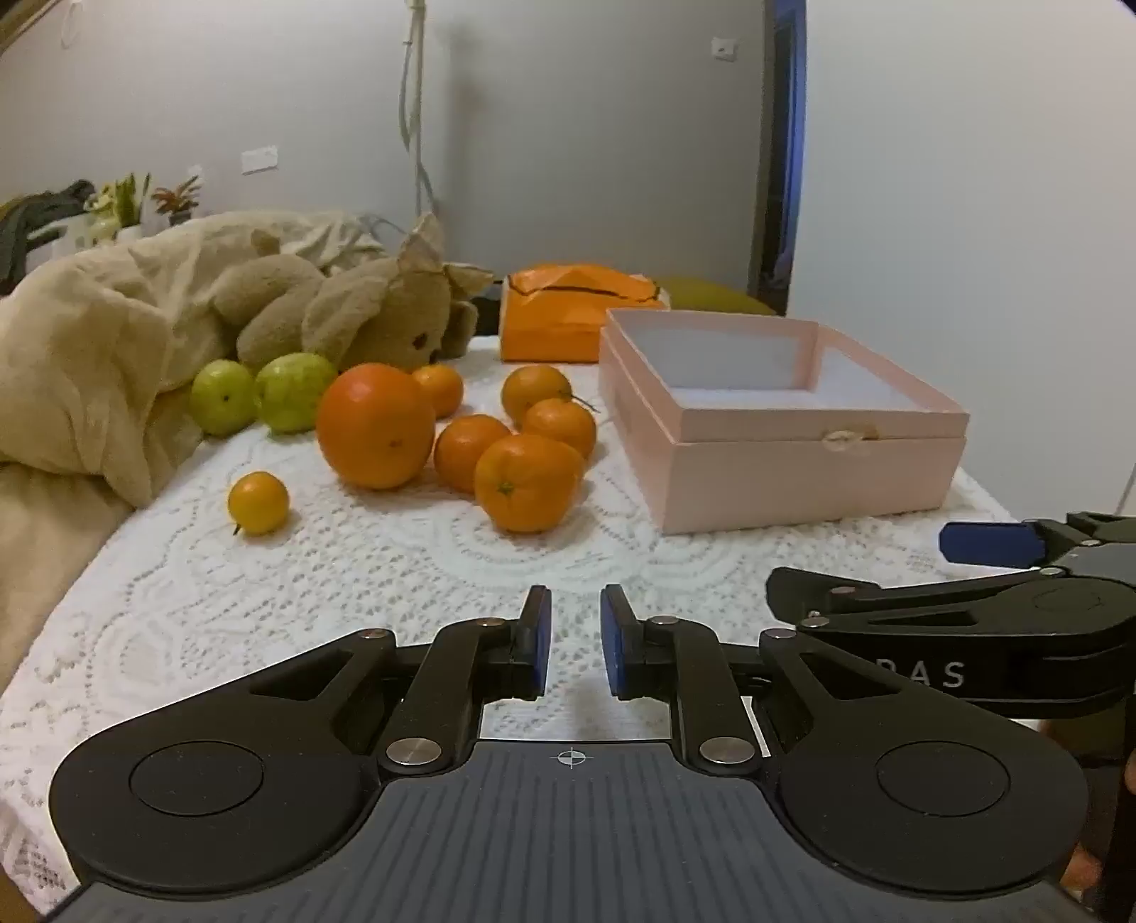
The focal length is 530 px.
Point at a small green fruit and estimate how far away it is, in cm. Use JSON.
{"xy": [222, 395], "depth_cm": 33.9}
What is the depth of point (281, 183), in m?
1.59
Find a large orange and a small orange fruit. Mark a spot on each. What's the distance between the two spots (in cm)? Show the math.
Large orange: pixel (376, 414), depth ≈ 25.9 cm
Small orange fruit: pixel (467, 437), depth ≈ 28.0 cm
Difference across the image ≈ 4.6 cm
Depth difference = 28.0 - 25.9 = 2.1 cm
Straight-line distance = sqrt(difference across the image^2 + depth difference^2) = sqrt(4.6^2 + 2.1^2) = 5.1 cm
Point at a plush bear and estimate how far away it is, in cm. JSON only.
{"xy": [404, 312], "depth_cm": 40.1}
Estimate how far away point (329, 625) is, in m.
0.20
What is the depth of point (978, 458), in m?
0.53
